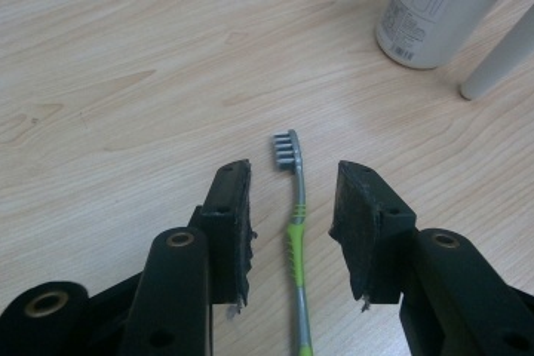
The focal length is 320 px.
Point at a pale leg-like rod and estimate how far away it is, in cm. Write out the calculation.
Position in the image: (513, 51)
Edges: (507, 34), (526, 55)
Apparent span = √((526 - 507)² + (55 - 34)²) = 28 px
True span ≈ 1.8 cm
Depth = focal length × true span / apparent span = 320 × 1.8 / 28 = 20.6 cm
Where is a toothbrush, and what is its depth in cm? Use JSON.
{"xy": [295, 223], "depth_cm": 20.0}
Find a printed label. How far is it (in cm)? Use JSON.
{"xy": [424, 28], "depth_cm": 23.2}
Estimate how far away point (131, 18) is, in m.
0.276
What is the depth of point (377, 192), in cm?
8.5
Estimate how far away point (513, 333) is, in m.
0.048
